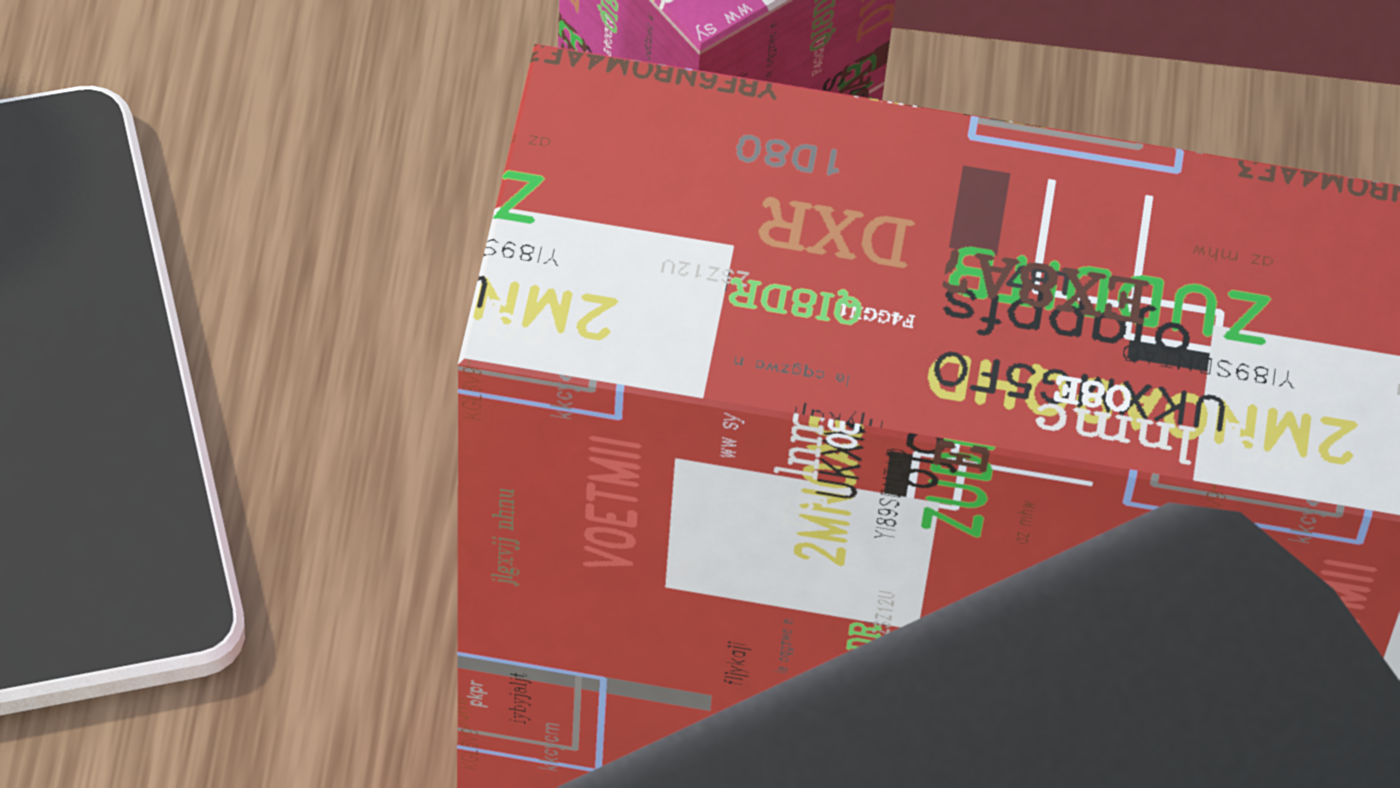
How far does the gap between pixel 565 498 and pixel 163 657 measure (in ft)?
0.651

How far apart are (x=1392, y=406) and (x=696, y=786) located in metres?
0.243

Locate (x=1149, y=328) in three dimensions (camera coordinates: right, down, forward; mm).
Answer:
(70, -10, 723)

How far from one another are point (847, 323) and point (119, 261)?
28.7 centimetres

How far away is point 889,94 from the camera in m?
1.012

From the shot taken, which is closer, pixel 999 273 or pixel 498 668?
pixel 999 273

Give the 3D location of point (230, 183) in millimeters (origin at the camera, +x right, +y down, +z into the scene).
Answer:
(-101, -45, 991)

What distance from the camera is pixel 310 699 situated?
3.031 feet

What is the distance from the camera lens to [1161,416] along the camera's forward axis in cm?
71.4

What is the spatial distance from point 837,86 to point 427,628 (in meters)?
0.166

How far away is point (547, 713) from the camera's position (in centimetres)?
80.3

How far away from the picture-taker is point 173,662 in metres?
0.918

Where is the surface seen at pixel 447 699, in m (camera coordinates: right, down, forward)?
(-0.050, 0.061, 0.925)

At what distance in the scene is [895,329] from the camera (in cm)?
72.1

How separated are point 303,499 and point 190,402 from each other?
0.031m

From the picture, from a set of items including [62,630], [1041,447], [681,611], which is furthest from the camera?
[62,630]

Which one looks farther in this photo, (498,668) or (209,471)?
(209,471)

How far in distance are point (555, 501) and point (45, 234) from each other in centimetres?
26.0

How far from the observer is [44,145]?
98.4cm

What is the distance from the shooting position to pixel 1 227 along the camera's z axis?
97.2cm

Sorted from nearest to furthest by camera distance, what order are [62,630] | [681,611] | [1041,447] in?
1. [1041,447]
2. [681,611]
3. [62,630]

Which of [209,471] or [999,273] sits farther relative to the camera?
[209,471]

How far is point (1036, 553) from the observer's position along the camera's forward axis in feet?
2.402
